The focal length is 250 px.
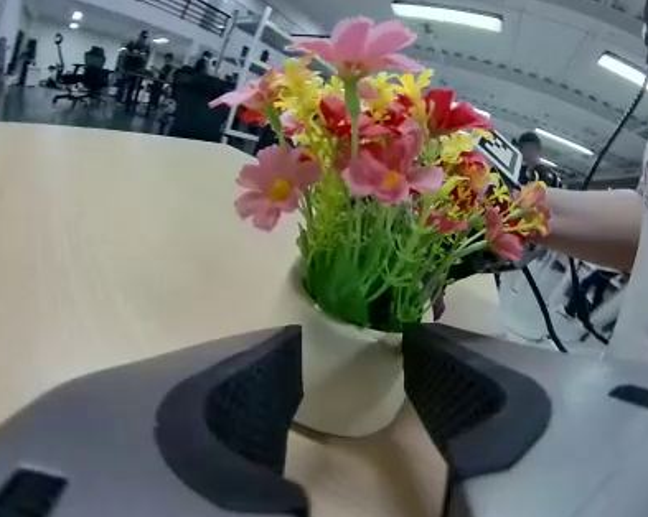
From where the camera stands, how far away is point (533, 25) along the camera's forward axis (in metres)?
1.368

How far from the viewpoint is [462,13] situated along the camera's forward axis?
4.663 feet

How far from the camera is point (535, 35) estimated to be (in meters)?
1.501

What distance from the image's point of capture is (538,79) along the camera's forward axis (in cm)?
232.2

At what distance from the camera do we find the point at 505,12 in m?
1.399

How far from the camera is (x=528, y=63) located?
2086 mm
